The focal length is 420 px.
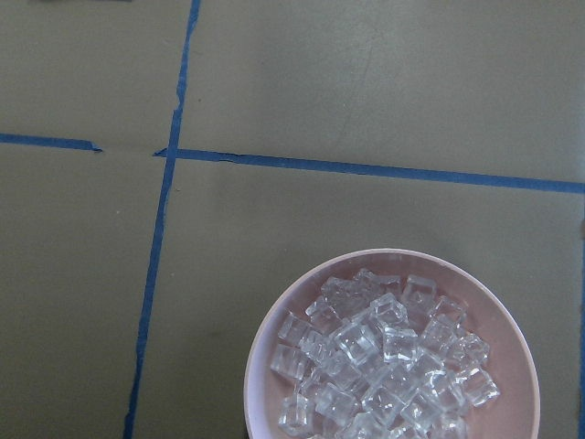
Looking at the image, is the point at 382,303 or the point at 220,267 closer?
the point at 382,303

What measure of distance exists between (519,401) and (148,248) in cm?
34.0

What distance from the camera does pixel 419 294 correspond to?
34.2 cm

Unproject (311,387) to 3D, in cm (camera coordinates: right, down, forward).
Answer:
(1.4, 13.5, 33.8)

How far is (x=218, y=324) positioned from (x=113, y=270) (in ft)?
0.387

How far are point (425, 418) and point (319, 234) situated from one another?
177 mm

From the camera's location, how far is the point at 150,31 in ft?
1.466

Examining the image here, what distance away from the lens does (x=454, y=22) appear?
1.390 ft

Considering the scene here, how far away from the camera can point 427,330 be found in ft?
1.099

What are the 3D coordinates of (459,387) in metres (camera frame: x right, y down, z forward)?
(0.128, 0.131, 0.328)

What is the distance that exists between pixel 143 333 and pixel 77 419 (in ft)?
0.331

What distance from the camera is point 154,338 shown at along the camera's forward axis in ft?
1.326

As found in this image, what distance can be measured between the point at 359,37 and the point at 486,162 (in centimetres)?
17.7

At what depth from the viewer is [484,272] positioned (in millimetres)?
389

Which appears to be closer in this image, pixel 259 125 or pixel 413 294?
pixel 413 294

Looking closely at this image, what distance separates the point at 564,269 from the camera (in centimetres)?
38.4

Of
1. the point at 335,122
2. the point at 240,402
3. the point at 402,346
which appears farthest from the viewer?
the point at 335,122

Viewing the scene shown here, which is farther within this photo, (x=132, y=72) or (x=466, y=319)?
(x=132, y=72)

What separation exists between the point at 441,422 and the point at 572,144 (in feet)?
0.926

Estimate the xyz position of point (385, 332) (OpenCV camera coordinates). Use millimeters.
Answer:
(72, 90, 332)

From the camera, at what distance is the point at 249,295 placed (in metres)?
0.403

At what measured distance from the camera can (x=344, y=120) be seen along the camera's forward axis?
0.418 meters

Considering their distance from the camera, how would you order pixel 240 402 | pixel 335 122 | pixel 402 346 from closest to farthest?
pixel 402 346
pixel 240 402
pixel 335 122
